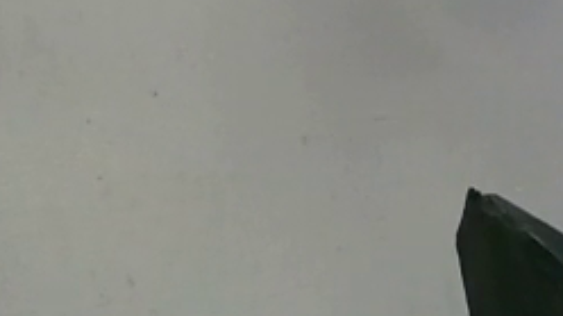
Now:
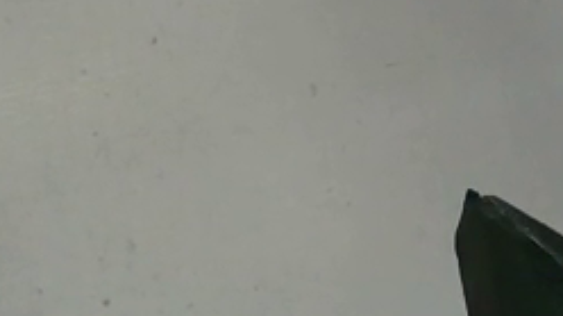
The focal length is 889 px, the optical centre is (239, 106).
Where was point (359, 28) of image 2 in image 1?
[349, 83]
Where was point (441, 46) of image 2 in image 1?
[428, 101]
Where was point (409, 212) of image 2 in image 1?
[398, 257]
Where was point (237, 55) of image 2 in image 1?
[233, 107]
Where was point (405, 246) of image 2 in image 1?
[394, 290]
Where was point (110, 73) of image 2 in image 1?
[114, 122]
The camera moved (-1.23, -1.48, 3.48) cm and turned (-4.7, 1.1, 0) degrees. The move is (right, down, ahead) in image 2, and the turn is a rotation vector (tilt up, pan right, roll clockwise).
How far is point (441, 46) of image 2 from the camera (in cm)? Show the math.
In image 1: (428, 101)
Lens distortion: small
With the camera's turn undone = (428, 101) rotated by (4.7, -1.1, 0) degrees = (411, 28)
Shift in x = 411 - 441 = -30 px
Pixels from centre = 411 - 239 = 172 px
Depth = (focal length × move right - pixels from centre × move ahead) / shift = (889 × (-1.23) - 172 × 3.48) / (-30) = (-1093.47 - 598.56) / (-30) = -1692.03 / (-30) = 56.4 cm
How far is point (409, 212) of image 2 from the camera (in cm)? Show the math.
In image 1: (398, 257)
Lens distortion: small
With the camera's turn undone = (398, 257) rotated by (4.7, -1.1, 0) degrees = (379, 182)
Shift in x = 379 - 409 = -30 px
Pixels from centre = 379 - 239 = 140 px
Depth = (focal length × move right - pixels from centre × move ahead) / shift = (889 × (-1.23) - 140 × 3.48) / (-30) = (-1093.47 - 487.2) / (-30) = -1580.67 / (-30) = 52.7 cm
